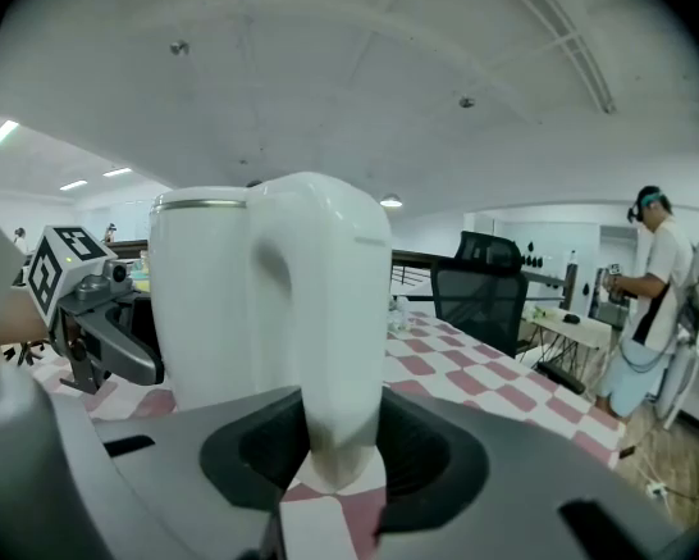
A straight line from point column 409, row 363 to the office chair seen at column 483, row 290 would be 62 centimetres long.
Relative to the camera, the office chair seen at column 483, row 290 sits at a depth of 78 centimetres.
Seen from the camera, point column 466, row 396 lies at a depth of 29 centimetres.
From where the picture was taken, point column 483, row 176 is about 300 centimetres away.
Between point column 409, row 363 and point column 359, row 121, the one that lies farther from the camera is point column 359, row 121.
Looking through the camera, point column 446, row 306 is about 77 centimetres away.
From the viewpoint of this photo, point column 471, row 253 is 79 centimetres away.
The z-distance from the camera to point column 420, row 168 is 432 centimetres.
